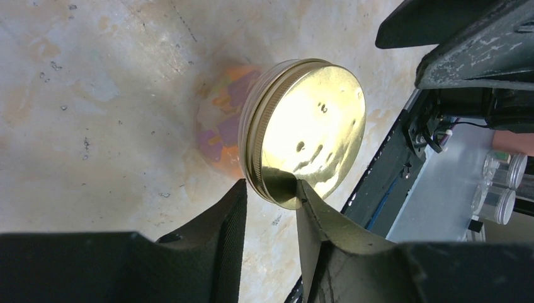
pointing line of jaws within 0.02 meters of the jar at (281, 115)
True or false? False.
How far the fingers are from the gold lid at (305, 138)? 0.033 meters.
What's the approach distance from the fingertips to the jar at (281, 115)? 0.012 meters.
